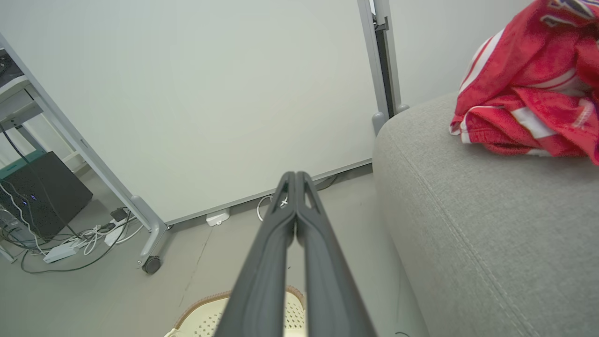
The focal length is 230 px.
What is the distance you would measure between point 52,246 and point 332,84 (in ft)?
6.09

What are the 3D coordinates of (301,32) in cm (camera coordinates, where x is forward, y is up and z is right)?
(61.3, 36.6, 0.8)

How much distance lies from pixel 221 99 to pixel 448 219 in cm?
66.3

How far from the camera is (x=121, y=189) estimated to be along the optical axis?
875 mm

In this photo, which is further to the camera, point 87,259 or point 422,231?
point 87,259

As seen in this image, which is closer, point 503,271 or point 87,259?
point 503,271

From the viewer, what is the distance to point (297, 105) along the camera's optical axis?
2.361ft

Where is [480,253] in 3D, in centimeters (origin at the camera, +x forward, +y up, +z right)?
(20.7, -8.0, 16.9)

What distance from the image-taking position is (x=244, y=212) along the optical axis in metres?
0.96

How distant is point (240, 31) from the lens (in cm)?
60.7

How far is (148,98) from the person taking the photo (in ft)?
2.27

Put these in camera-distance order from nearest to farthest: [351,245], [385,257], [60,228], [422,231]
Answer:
[422,231], [385,257], [351,245], [60,228]

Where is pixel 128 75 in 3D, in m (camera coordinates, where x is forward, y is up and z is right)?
(0.654, 0.269, -0.498)

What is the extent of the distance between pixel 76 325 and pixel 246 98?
1.00m

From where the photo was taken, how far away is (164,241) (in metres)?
0.99

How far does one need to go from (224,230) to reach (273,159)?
0.36m

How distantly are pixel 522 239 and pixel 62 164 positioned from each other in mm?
2598

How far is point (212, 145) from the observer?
785 millimetres

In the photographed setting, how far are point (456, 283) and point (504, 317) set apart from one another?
0.05 m

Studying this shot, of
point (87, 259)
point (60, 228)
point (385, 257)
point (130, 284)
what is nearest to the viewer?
point (385, 257)

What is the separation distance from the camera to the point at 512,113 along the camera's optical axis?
0.23 metres

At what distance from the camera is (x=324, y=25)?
0.61m

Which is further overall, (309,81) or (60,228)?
(60,228)
